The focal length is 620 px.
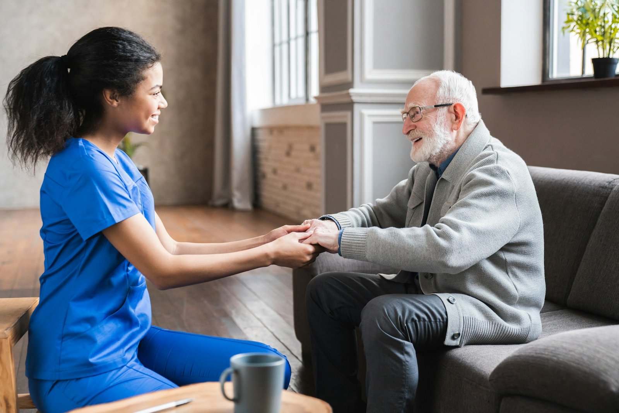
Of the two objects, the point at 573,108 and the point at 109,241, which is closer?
the point at 109,241

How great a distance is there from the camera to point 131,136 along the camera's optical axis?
7.75 m

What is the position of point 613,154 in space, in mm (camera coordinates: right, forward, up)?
(1240, 2512, 213)

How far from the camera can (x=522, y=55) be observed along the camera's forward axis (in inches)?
121

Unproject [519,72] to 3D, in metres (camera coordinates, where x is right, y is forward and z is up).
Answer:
(1.05, 3.08, 0.67)

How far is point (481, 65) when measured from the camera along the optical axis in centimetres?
325

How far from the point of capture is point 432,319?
1.59m

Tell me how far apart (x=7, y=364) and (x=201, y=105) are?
7.06 meters

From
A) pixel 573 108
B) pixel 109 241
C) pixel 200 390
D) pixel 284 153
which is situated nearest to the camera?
pixel 200 390

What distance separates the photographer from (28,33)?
24.4 feet

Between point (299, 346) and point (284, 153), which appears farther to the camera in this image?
point (284, 153)

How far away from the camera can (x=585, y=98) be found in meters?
2.62

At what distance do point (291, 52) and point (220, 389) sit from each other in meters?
6.23

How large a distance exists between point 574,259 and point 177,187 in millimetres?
6760

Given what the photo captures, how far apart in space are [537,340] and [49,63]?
4.14ft

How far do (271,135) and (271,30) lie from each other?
137 cm

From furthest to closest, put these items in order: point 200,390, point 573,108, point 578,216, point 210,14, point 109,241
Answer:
point 210,14 > point 573,108 > point 578,216 > point 109,241 > point 200,390

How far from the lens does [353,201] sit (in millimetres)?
3572

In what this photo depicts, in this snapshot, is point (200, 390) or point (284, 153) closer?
point (200, 390)

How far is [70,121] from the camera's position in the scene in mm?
1384

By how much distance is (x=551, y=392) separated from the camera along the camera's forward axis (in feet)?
4.07

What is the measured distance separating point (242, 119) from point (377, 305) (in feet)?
20.0

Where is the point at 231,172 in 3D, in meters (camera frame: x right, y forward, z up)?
(-0.95, 7.54, 0.42)
